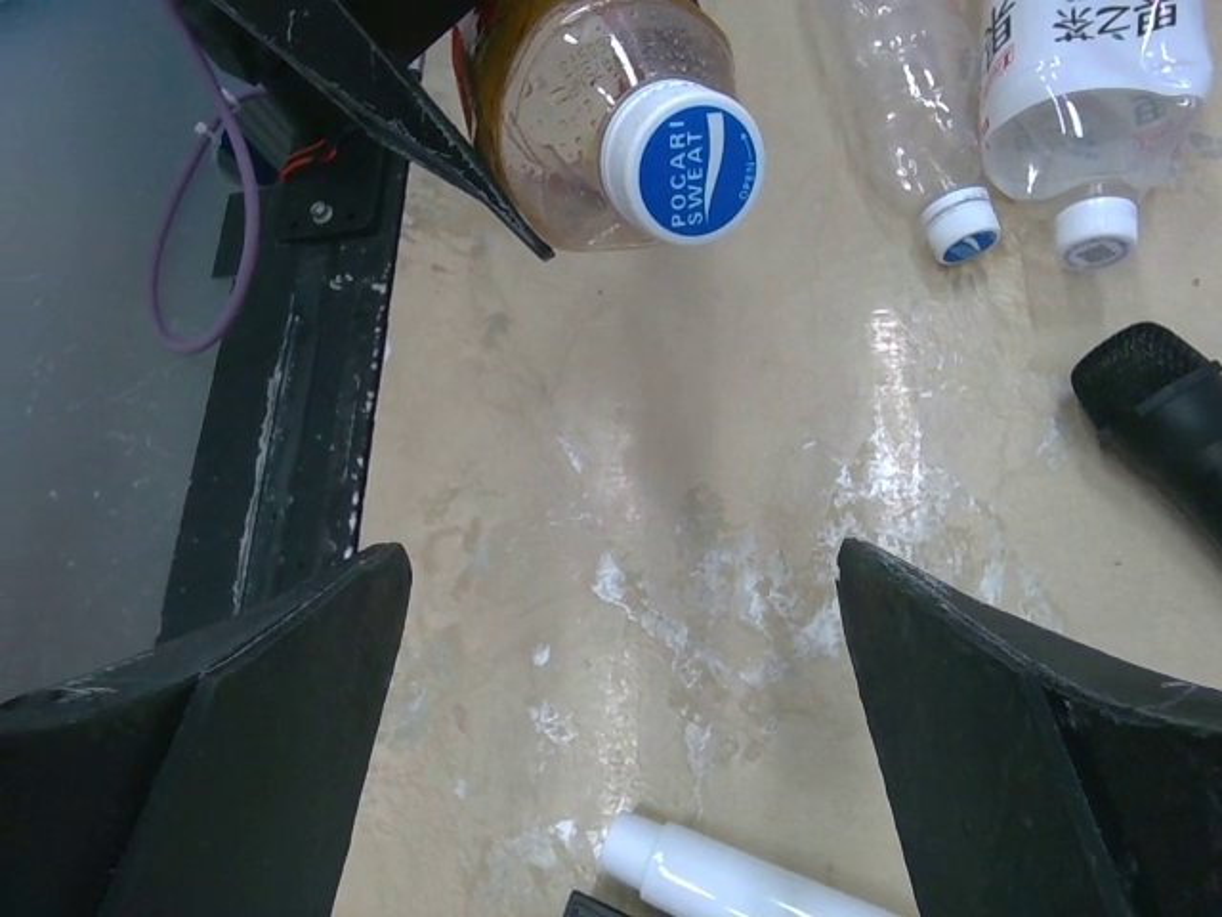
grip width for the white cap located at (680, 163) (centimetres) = 3.3
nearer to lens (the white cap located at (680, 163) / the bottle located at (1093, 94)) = white cap
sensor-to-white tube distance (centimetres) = 28.7
